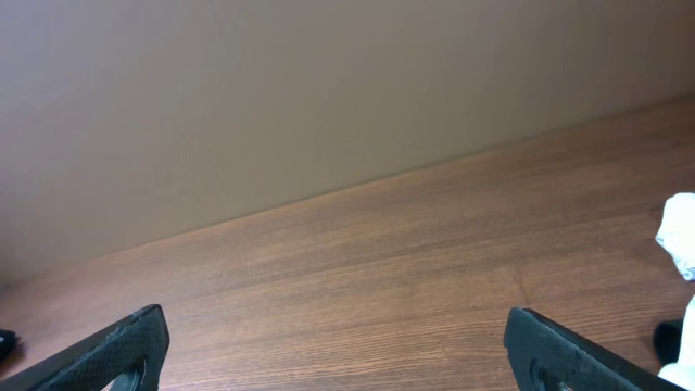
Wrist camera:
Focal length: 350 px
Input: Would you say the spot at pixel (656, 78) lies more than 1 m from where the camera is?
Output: no
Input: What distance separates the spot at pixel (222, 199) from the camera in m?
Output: 0.682 m.
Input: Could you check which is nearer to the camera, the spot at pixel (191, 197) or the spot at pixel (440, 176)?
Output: the spot at pixel (440, 176)
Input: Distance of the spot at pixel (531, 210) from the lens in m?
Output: 0.408 m or so.
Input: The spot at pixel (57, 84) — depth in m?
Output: 0.593 m from the camera.
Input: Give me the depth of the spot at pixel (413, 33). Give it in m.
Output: 0.504 m.
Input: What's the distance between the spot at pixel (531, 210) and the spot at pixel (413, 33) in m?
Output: About 0.293 m apart.
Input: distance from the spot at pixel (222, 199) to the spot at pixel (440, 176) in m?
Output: Estimated: 0.410 m.
